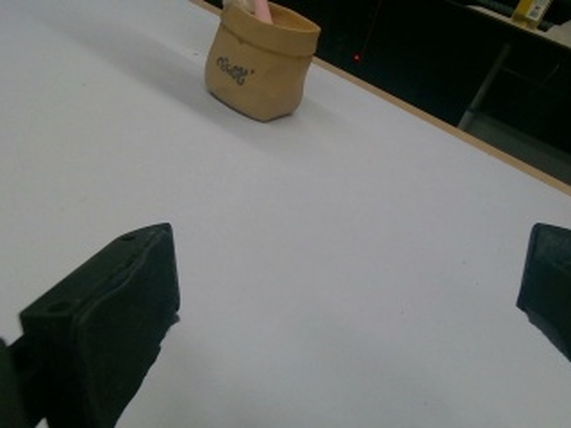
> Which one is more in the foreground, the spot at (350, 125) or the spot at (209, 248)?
spot at (209, 248)
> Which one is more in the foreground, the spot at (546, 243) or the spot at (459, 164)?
spot at (546, 243)
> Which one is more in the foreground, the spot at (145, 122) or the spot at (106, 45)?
spot at (145, 122)
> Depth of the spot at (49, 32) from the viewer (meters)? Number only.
0.360
